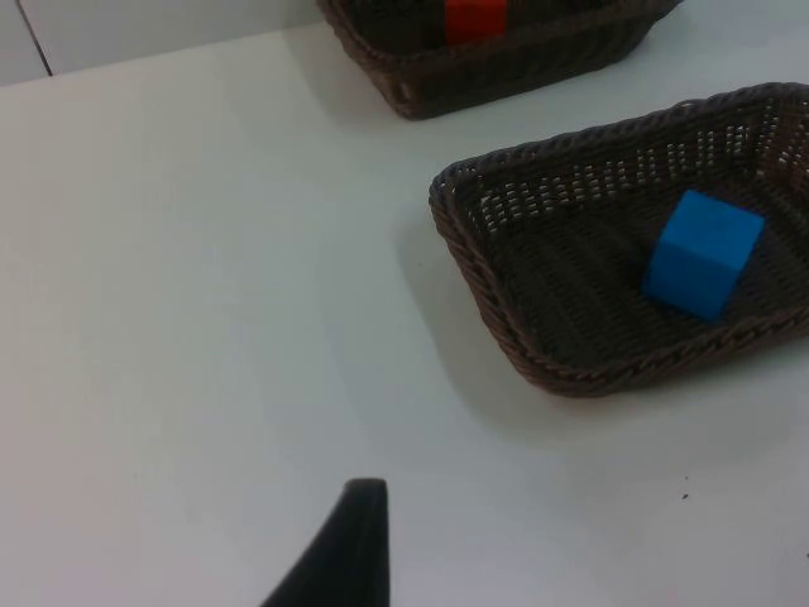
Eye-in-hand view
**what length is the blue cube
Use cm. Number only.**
6.8

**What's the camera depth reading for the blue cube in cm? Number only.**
45.6

